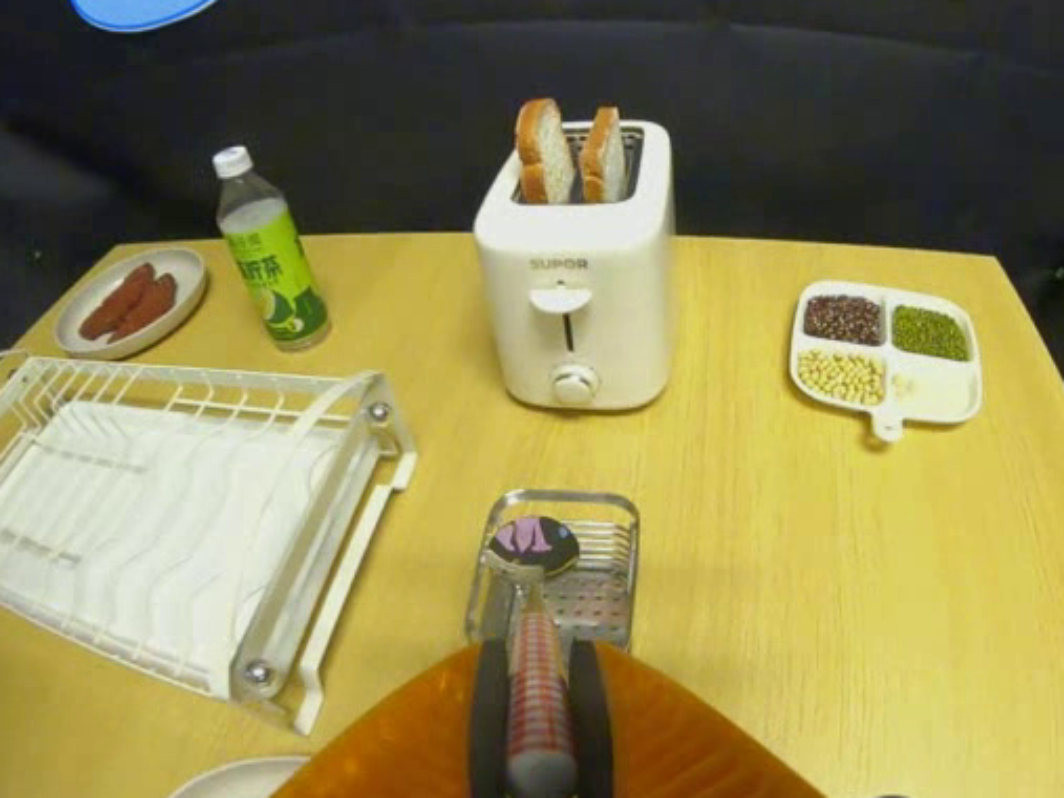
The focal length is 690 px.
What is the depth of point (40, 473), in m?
0.483
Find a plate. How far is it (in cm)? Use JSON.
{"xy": [168, 259], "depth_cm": 72.1}
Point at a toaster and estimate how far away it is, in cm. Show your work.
Location: (580, 290)
Edges: (482, 267), (673, 263)
Apparent size = √((673 - 482)² + (267 - 263)²) = 191 px
Real size ≈ 11.7 cm
Distance = focal length × real size / apparent size = 690 × 11.7 / 191 = 42.3 cm
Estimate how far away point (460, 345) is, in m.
0.560
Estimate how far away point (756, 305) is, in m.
0.557
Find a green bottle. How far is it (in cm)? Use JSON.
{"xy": [263, 242], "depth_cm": 50.4}
